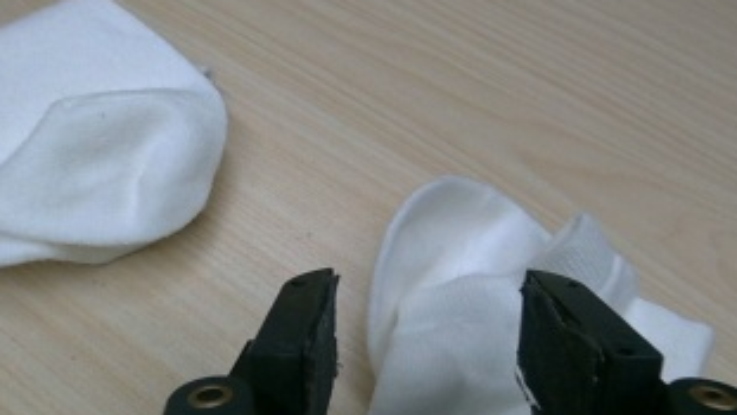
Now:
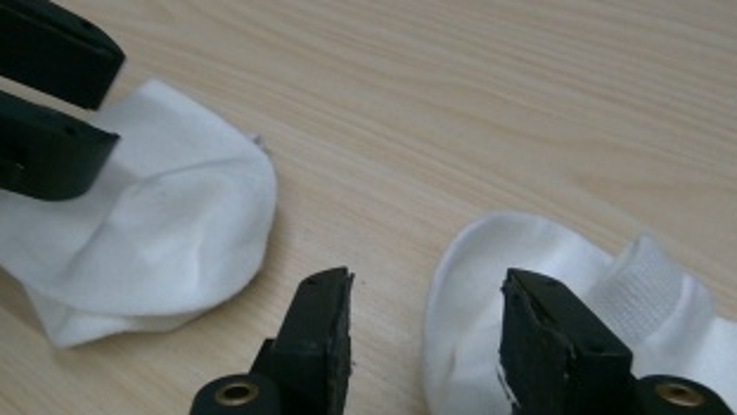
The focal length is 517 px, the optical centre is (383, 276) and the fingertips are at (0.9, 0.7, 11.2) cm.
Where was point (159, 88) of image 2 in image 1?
[100, 1]
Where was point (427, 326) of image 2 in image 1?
[374, 284]
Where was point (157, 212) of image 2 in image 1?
[94, 134]
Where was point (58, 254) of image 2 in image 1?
out of view
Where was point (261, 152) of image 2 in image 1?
[213, 88]
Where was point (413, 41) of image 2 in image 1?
out of view
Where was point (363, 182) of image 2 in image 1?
[316, 134]
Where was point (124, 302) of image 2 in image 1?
[50, 228]
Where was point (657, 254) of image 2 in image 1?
[595, 234]
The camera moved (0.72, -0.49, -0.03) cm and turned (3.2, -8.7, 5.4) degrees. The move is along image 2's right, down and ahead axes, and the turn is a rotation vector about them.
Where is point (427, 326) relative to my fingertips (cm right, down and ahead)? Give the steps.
Same point in image 1: (374, 284)
Lens distortion: small
With the camera's turn undone = (374, 284) rotated by (-3.2, 8.7, -5.4) degrees = (455, 310)
Parallax in x = 455 - 427 = 28 px
Pixels from centre = 455 - 383 = 72 px
Depth = (focal length * move right - pixels from centre * move ahead) / parallax = (517 * 0.72 - 72 * (-0.03)) / 28 = (372.24 - (-2.16)) / 28 = 374.4 / 28 = 13.4 cm
Right of the camera = (x - centre x) * depth / focal length = (427 - 383) * 13.4 / 517 = 1.1 cm
Down from the camera = (y - centre y) * depth / focal length = (326 - 276) * 13.4 / 517 = 1.3 cm
Offset = (right, down, depth) - fingertips = (1.1, 1.3, 13.4) - (0.9, 0.7, 11.2) = (0.2, 0.6, 2.2) cm
Between the fingers? no
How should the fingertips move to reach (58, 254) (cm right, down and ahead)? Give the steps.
Same point in image 1: out of view, so can't triangulate
Estimated depth ~ 15.9 cm
Right of the camera = (x - centre x) * depth / focal length = (58 - 383) * 15.9 / 517 = -10.0 cm
Down from the camera = (y - centre y) * depth / focal length = (254 - 276) * 15.9 / 517 = -0.7 cm
Offset = (right, down, depth) - fingertips = (-10.0, -0.7, 15.9) - (0.9, 0.7, 11.2) = (-10.9, -1.4, 4.7) cm
Between the fingers? no
